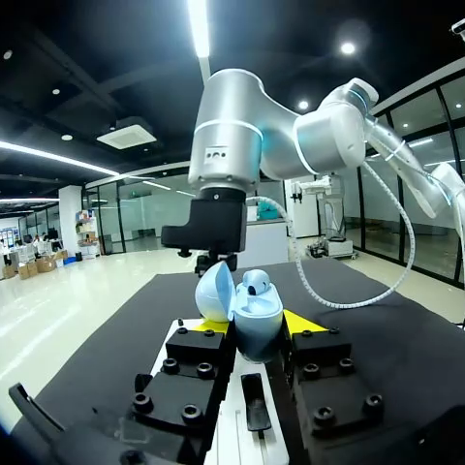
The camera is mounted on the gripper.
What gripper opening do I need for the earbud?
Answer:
1.5cm, roughly.
